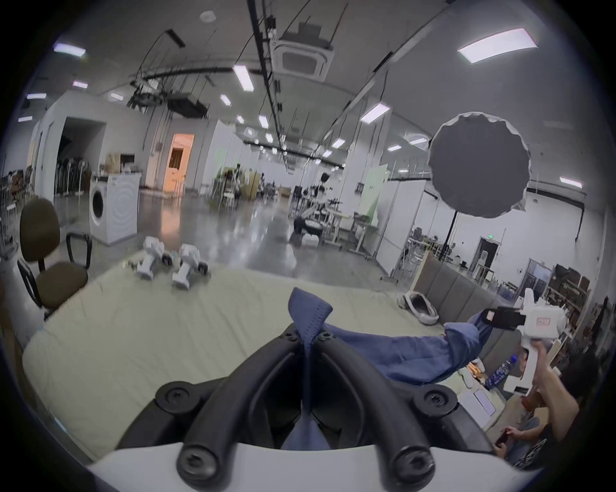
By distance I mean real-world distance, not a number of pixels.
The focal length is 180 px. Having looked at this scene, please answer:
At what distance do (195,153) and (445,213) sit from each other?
40.293 ft

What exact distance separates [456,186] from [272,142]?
7.93 m

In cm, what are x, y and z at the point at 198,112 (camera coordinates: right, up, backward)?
(-406.0, 501.4, -473.3)

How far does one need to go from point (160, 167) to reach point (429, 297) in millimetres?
8525

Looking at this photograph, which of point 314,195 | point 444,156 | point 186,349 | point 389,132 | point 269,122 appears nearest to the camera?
point 186,349

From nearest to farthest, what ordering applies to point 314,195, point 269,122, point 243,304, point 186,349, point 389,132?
point 186,349, point 243,304, point 314,195, point 389,132, point 269,122

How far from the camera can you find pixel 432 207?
8.37 metres

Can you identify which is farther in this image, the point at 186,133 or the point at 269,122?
the point at 269,122

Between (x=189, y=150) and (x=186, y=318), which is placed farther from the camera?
(x=189, y=150)

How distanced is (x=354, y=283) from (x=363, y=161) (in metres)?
5.00

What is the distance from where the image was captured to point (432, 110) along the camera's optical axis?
398.1cm

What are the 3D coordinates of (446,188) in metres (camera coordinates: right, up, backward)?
(1.043, 0.440, -1.070)

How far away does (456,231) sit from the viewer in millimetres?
8050

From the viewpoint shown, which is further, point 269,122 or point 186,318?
point 269,122

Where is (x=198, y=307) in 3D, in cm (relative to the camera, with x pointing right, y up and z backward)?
(-45.2, -25.3, -64.1)

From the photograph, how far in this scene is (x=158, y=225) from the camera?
2.50 m

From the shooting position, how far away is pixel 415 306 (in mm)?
1049

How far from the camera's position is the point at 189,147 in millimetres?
5362

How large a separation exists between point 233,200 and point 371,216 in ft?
13.44

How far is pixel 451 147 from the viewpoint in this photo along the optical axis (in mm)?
841

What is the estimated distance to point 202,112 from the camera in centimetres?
488.8

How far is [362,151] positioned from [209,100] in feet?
20.47

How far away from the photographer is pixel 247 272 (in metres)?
1.04
